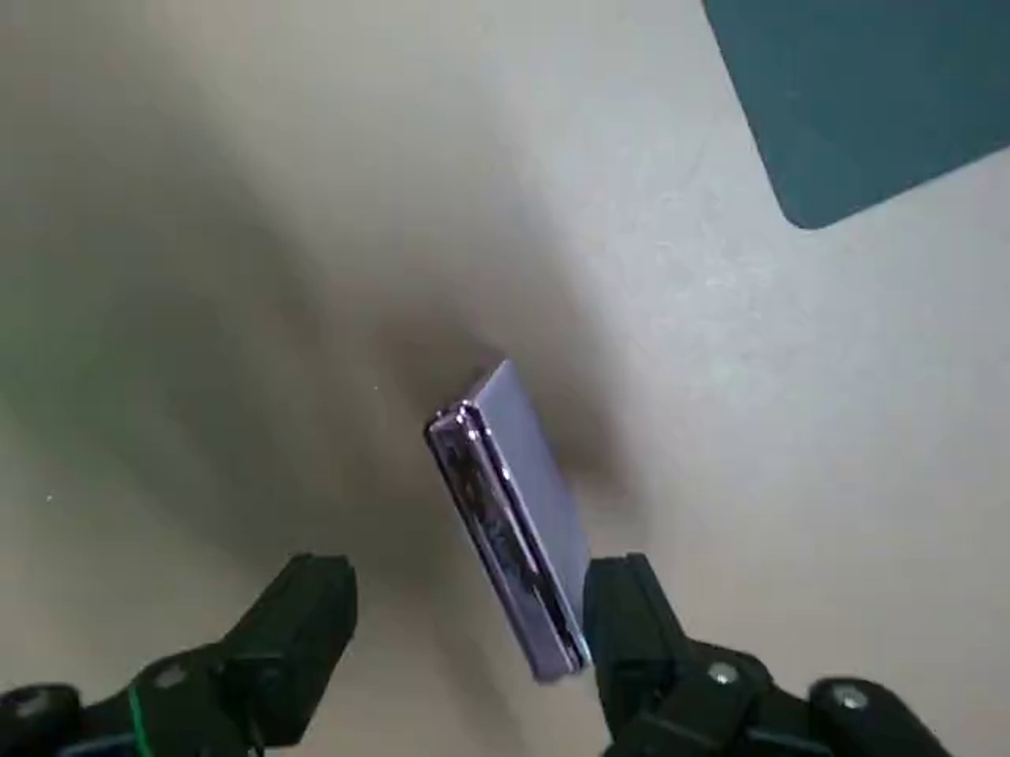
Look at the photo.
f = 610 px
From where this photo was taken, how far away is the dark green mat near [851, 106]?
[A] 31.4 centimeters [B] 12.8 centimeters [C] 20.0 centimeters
[C] 20.0 centimeters
